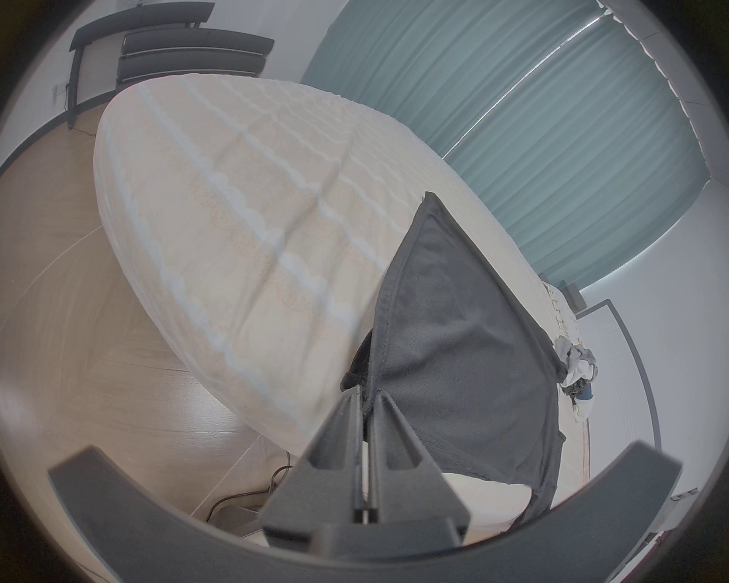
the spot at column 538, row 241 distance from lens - 1290 millimeters
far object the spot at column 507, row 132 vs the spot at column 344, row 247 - The spot at column 507, row 132
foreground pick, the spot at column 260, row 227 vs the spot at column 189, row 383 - The spot at column 260, row 227
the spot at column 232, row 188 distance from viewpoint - 136 millimeters
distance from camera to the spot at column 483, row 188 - 1291 millimeters
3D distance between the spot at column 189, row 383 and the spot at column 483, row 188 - 1947 millimeters
